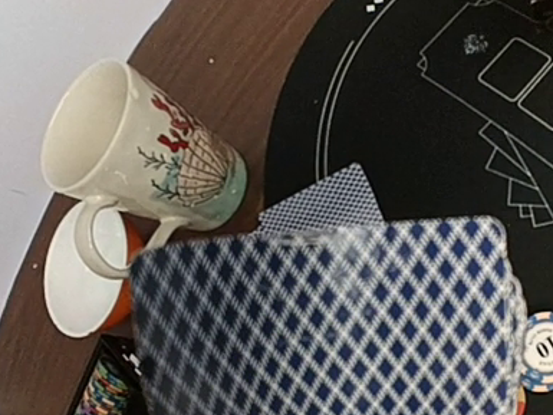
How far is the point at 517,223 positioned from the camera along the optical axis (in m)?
0.266

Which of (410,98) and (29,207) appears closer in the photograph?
(410,98)

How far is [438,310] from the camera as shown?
66mm

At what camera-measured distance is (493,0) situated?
0.319 meters

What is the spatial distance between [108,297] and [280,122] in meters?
0.207

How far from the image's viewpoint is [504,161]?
0.281 m

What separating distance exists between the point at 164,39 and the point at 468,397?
52.2cm

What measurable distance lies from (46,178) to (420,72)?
0.268 meters

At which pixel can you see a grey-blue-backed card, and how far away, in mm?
(335, 388), 66 mm

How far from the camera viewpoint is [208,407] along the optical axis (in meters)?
0.068

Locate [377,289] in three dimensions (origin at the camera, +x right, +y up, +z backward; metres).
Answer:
(0.014, -0.012, -0.067)

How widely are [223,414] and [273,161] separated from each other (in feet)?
1.034

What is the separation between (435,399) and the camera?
65 millimetres

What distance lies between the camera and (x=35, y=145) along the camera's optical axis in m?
0.517

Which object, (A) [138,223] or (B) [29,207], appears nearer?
(A) [138,223]

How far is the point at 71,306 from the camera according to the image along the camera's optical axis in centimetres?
40.1

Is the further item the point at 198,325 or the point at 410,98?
the point at 410,98

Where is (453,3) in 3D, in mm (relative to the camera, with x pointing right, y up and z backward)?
(130, 162, -336)
